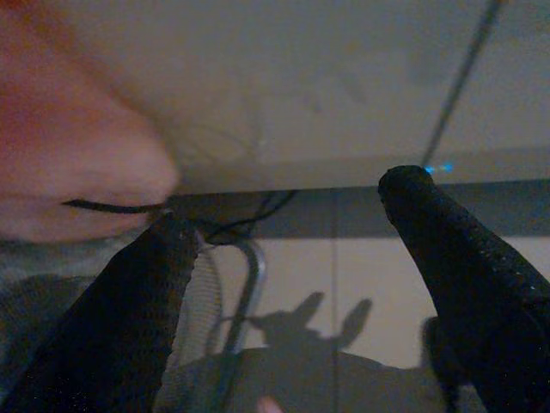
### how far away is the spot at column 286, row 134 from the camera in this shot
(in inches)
Roughly 14.9in.

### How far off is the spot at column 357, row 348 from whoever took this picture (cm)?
It's roughly 63.4cm from the lens.

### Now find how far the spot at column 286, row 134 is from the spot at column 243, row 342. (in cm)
That's roughly 48.3cm.

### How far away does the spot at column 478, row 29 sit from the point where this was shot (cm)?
I'd estimate 20.4cm.

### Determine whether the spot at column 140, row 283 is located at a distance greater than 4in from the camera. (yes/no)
no

